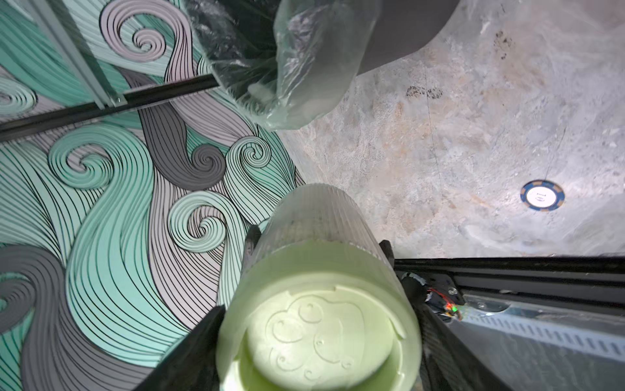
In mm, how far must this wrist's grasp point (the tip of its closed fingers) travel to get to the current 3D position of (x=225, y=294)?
656

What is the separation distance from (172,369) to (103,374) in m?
0.722

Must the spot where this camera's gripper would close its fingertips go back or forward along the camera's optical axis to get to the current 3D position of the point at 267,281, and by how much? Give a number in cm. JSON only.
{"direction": "back", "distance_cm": 1.8}

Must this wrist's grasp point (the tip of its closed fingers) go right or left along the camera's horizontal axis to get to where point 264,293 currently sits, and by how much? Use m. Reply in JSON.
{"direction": "left", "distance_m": 0.019}

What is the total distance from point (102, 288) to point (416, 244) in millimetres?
744

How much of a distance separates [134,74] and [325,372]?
2.611ft

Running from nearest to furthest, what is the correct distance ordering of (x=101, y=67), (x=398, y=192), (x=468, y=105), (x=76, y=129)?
1. (x=468, y=105)
2. (x=398, y=192)
3. (x=101, y=67)
4. (x=76, y=129)

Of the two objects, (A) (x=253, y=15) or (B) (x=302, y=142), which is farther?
(B) (x=302, y=142)

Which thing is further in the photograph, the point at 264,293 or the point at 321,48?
the point at 321,48

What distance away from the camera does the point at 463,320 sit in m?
0.453

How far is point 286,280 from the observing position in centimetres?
7.6

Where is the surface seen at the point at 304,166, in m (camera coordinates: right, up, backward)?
(-0.041, 0.078, -0.680)

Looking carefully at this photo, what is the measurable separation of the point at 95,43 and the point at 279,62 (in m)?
0.621

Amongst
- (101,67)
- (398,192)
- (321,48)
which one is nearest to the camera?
(321,48)

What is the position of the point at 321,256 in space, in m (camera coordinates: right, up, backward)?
(0.001, -0.022, -0.081)

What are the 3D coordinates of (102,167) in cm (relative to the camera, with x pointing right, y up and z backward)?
(-56.9, 6.2, -57.5)

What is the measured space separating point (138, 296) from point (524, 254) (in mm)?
813

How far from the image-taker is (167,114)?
0.666m

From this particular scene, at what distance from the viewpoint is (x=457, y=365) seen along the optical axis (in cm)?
6.6

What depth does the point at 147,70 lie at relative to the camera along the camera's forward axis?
60.1cm

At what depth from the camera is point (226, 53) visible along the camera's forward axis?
250mm

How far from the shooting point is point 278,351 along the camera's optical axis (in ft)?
0.279

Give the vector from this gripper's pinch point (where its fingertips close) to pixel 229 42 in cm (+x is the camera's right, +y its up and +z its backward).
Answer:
(-10.3, 21.1, -15.6)

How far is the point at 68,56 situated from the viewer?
1.482 feet

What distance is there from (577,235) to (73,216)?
94.9 cm

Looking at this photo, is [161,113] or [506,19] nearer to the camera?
[506,19]

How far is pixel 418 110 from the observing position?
345 millimetres
